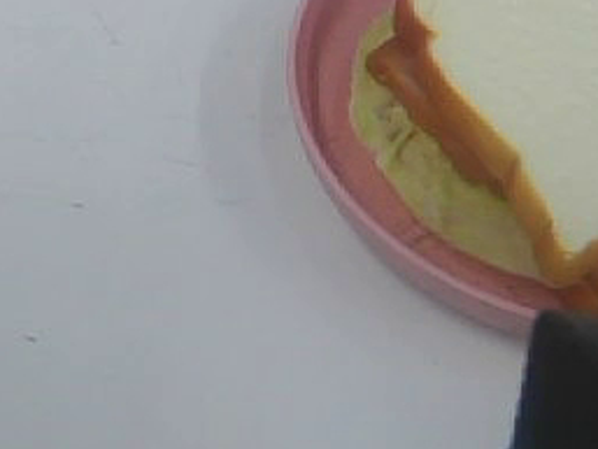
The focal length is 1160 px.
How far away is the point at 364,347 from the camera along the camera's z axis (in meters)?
0.391

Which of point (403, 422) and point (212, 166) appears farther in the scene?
point (212, 166)

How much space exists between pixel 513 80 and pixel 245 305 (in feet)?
0.381

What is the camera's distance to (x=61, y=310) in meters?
0.398

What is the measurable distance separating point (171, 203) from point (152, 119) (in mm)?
40

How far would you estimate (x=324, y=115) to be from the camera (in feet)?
1.386

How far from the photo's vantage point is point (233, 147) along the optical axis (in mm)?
436

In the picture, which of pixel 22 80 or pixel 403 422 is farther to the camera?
pixel 22 80

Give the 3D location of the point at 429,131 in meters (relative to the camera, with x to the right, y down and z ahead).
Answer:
(0.044, -0.032, 0.402)

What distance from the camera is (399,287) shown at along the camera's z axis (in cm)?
40.3

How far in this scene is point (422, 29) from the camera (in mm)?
398

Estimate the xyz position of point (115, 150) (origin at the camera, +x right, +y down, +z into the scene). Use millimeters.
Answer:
(-69, -28, 435)

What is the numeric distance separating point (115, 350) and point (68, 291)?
2.9 centimetres

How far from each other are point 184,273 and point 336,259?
0.173 feet

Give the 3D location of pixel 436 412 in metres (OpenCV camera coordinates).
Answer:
(0.042, 0.058, 0.379)

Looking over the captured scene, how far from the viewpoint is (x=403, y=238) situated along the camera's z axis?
0.395m

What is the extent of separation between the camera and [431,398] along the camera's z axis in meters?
0.382

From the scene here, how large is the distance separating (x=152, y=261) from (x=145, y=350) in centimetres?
3.4

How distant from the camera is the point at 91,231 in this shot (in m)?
0.416

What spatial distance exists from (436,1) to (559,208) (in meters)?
0.090
